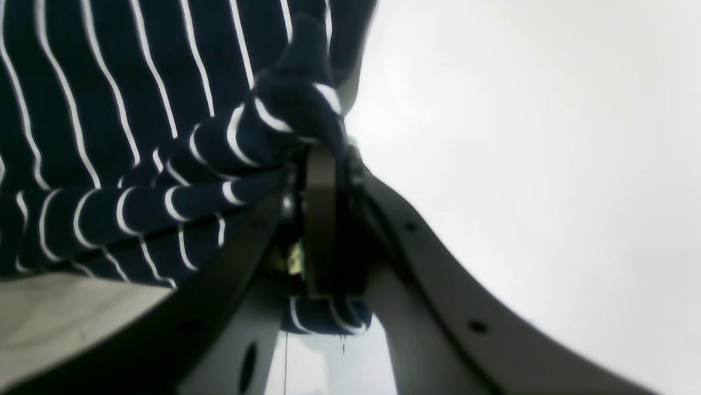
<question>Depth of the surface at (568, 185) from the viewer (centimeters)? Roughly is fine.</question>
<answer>22</answer>
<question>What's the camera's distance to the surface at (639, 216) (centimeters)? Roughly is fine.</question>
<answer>22</answer>
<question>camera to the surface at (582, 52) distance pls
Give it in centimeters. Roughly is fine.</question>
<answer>22</answer>
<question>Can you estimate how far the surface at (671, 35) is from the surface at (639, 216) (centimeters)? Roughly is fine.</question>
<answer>11</answer>
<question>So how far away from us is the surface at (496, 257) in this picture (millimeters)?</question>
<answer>228</answer>
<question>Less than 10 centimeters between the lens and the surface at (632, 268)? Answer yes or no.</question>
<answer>no</answer>
